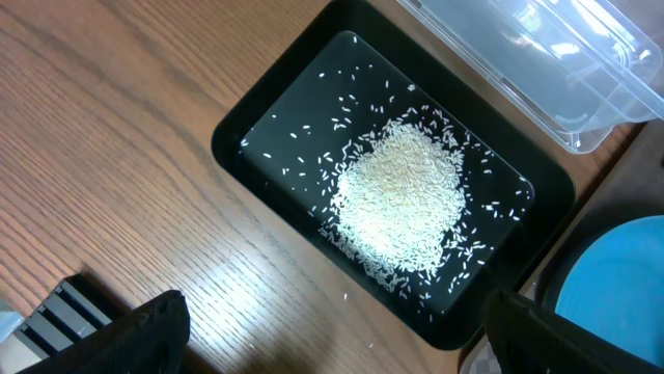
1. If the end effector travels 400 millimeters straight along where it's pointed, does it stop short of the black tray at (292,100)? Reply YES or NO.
NO.
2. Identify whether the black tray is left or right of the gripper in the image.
Left.
